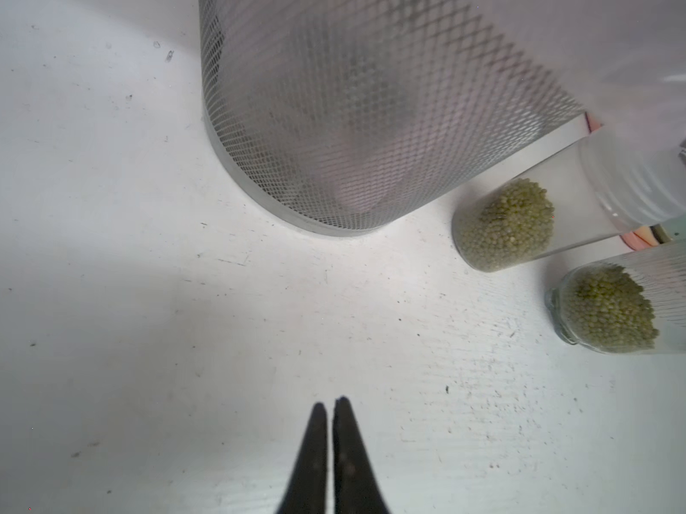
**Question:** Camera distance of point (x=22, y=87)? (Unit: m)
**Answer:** About 0.149 meters

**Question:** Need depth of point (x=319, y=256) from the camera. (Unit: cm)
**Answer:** About 20.1 centimeters

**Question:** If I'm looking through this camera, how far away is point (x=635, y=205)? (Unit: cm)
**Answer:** About 17.4 centimeters

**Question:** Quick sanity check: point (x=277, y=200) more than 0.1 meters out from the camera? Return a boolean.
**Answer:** True

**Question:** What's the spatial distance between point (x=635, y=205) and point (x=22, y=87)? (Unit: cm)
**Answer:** About 35.1 centimeters

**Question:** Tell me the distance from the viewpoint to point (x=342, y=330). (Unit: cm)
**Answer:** About 19.4 centimeters

